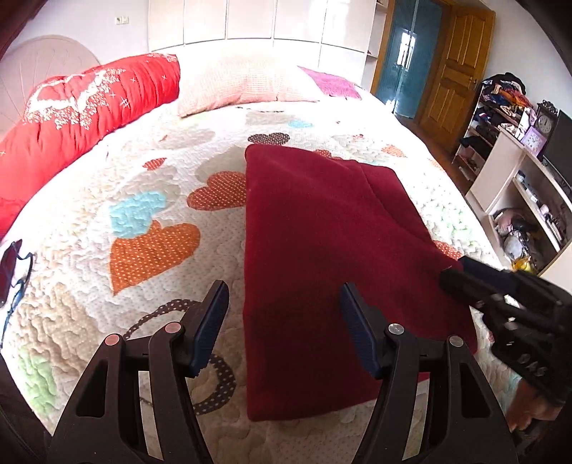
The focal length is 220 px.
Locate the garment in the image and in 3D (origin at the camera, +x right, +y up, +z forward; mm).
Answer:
[321,256], at (26, -15, 148)

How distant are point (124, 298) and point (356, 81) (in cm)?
229.4

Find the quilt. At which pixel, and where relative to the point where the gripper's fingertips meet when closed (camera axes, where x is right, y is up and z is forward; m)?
(143, 213), offset (-0.176, 0.060, 0.108)

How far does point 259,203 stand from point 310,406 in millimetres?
156

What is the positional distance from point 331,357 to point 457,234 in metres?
0.29

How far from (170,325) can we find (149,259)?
155 mm

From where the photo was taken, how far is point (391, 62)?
6.390 feet

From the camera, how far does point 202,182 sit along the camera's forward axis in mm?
286

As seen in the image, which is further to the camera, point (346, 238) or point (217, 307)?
point (346, 238)

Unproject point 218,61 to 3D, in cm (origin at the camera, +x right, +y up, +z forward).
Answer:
(-16.2, 43.6, 41.3)

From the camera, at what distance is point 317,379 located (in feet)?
0.33

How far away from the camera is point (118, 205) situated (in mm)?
245

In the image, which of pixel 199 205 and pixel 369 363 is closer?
pixel 369 363

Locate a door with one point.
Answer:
(454, 67)

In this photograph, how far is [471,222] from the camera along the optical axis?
28.7 centimetres

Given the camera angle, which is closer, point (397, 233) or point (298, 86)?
point (397, 233)

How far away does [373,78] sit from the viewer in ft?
6.58

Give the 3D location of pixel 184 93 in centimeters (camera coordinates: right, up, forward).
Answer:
(-23.6, 33.8, 41.3)

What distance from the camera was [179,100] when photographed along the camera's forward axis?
0.42 metres

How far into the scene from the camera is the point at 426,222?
26.7 centimetres
